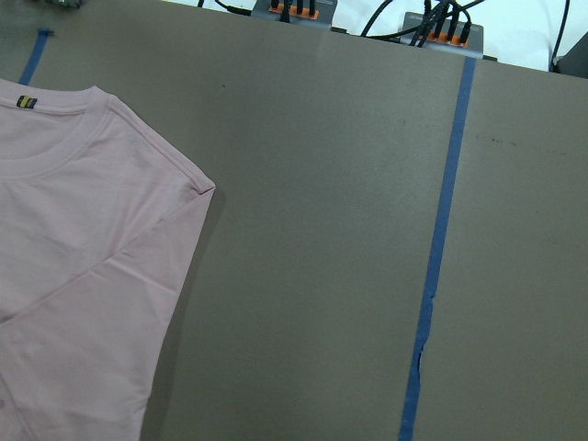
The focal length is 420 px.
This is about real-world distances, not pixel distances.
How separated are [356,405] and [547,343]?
156 mm

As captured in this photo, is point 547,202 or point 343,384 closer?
point 343,384

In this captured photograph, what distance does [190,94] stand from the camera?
1.279 feet

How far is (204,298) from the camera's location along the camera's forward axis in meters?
0.344

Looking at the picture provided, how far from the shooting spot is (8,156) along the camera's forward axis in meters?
0.379

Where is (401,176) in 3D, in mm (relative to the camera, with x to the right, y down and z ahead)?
(91, -36, 365)

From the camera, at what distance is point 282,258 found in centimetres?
35.0

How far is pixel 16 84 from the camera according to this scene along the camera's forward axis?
1.303ft

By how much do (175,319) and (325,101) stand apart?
0.228 metres

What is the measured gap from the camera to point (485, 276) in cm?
34.2

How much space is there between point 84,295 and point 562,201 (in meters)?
0.403

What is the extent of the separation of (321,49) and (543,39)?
294 millimetres

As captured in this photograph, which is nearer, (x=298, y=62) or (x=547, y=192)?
(x=547, y=192)

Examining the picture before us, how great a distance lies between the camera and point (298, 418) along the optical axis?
32.0cm

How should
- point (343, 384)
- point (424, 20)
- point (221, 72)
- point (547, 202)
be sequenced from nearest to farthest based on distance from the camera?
point (343, 384), point (547, 202), point (221, 72), point (424, 20)

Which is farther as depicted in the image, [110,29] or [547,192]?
[110,29]

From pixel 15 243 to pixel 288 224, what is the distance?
232 millimetres

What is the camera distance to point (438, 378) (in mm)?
324

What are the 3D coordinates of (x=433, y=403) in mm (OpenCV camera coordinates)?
(104, 139, 319)

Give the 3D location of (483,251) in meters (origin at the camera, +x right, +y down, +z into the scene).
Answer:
(0.154, 0.026, 0.347)

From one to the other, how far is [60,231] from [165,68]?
17.5 cm

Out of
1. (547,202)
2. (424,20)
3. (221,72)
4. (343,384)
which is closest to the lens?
(343,384)

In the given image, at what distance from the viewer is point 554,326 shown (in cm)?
33.1
